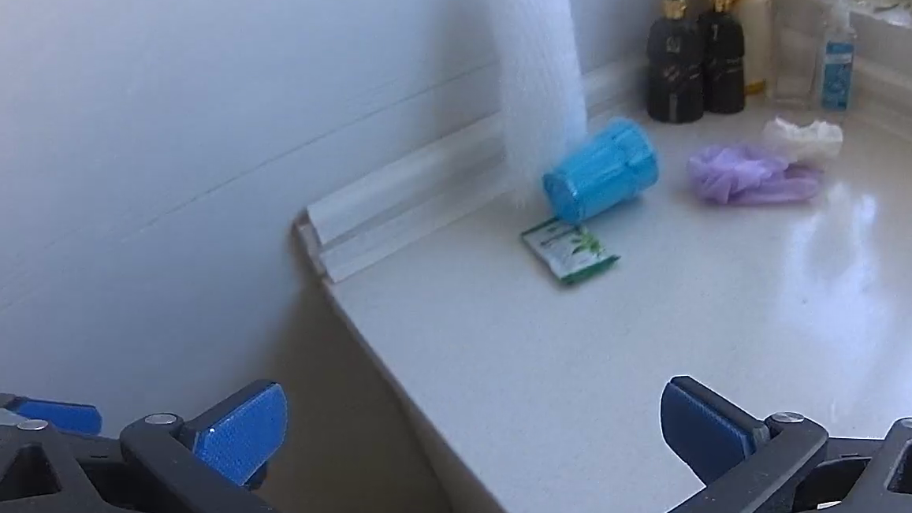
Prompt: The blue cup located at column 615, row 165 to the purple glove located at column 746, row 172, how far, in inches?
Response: 4.5 inches

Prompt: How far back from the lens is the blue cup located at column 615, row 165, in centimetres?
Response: 45.4 centimetres

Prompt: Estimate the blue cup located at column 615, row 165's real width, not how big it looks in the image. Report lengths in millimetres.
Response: 53 millimetres

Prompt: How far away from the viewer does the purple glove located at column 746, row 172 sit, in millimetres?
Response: 451 millimetres

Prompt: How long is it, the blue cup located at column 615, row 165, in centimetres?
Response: 9.6 centimetres

